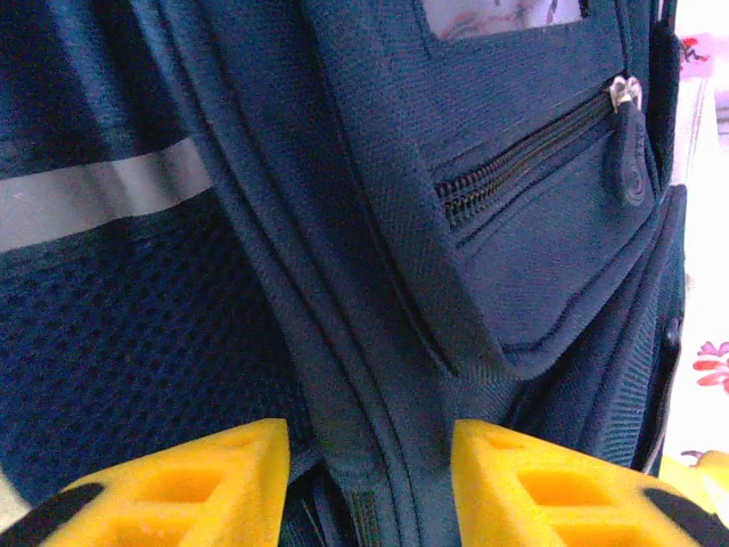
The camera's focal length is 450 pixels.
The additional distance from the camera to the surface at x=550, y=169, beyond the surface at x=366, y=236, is 4.4 centimeters.
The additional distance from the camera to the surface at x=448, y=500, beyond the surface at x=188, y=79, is 3.6 centimeters.
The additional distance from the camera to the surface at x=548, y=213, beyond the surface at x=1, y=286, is 4.9 centimeters.
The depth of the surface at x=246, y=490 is 6.4 centimeters.
